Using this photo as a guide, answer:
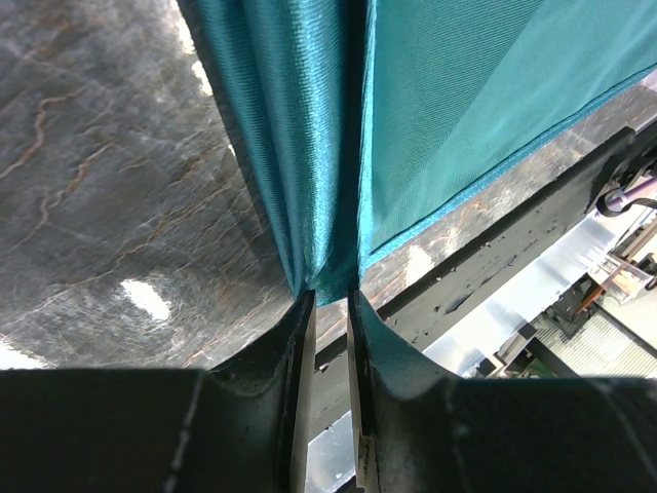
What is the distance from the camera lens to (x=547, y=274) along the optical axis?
52.8cm

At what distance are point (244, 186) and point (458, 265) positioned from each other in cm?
19.0

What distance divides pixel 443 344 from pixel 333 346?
209 mm

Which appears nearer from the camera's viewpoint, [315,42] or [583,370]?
[315,42]

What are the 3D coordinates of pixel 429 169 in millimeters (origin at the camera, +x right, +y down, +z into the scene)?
(35, -29, 150)

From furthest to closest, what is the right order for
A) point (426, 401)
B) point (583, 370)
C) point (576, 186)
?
point (583, 370)
point (576, 186)
point (426, 401)

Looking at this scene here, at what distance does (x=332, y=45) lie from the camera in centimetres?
8.5

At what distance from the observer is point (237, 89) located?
8.2cm

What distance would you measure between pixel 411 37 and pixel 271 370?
88 mm

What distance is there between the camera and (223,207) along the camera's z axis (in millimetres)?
102

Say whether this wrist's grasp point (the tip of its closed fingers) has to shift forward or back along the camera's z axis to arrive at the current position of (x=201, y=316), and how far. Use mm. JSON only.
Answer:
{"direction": "back", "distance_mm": 22}

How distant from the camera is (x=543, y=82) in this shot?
0.521ft

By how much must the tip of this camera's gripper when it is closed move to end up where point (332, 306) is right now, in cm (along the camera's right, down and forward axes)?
(0.1, 0.8, 3.3)

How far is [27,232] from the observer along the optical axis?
0.246 feet

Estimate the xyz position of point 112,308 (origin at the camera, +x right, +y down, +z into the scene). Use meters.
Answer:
(-0.056, 0.015, 0.101)

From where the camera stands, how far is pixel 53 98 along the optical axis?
0.208ft

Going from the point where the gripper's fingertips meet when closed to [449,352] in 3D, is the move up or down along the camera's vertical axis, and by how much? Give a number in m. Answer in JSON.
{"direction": "down", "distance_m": 0.098}

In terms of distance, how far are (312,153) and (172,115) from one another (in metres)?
0.03

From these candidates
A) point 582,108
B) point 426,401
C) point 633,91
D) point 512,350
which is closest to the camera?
point 426,401

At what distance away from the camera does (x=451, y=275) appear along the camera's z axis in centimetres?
26.1

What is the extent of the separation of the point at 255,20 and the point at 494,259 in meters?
0.27

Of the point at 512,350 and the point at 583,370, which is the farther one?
the point at 583,370

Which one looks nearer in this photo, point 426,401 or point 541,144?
point 426,401

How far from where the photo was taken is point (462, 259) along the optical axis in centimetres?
26.1

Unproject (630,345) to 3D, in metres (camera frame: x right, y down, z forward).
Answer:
(2.740, 0.900, 3.677)

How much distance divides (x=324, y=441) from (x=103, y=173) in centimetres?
32.9

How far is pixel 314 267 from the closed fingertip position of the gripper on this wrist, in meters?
0.02
